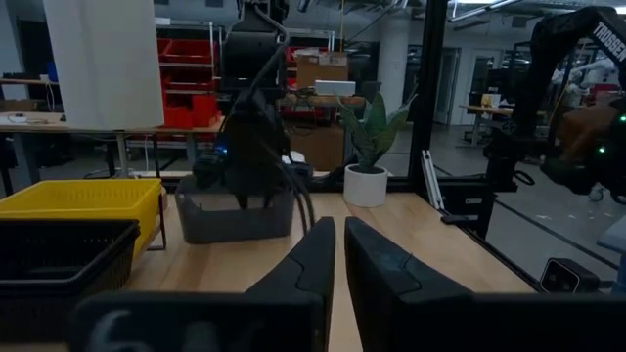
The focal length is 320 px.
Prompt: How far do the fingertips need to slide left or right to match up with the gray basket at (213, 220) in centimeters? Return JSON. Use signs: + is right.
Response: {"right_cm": -17.5}

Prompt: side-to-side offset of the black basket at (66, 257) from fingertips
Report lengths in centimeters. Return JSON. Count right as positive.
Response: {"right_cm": -29.1}

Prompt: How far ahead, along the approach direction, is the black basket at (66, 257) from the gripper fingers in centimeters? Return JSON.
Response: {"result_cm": 20.3}

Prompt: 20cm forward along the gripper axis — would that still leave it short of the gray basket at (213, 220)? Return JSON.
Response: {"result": true}

